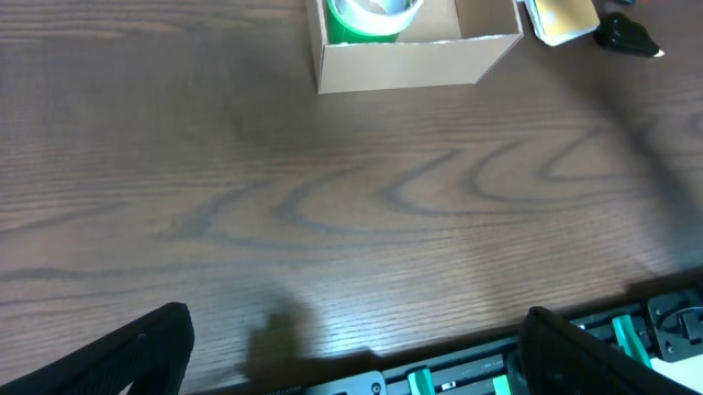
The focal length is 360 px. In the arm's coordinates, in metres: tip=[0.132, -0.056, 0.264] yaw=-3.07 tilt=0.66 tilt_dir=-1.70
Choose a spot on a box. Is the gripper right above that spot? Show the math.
Box: at (455, 20)
Spot straight below the gripper: (311, 279)
Gap right in the picture ≈ 0.166 m
Gap up in the picture ≈ 0.314 m
Picture right, in the arm's axes = (cos(yaw), sin(yaw)) = (cos(-3.07), sin(-3.07)) = (-0.997, -0.072)
Picture up, in the arm's axes = (-sin(yaw), cos(yaw)) = (0.072, -0.997)
Move = gap right × picture right + gap up × picture up = 0.166 × (-0.997, -0.072) + 0.314 × (0.072, -0.997) = (-0.143, -0.325) m
Target = tip + move = (0.132, -0.056) + (-0.143, -0.325) = (-0.011, -0.381) m
Length of the move = √((-0.143)² + (-0.325)²) = 0.355 m
Lined up (within 0.02 m)? 0.355 ≥ 0.02, so no
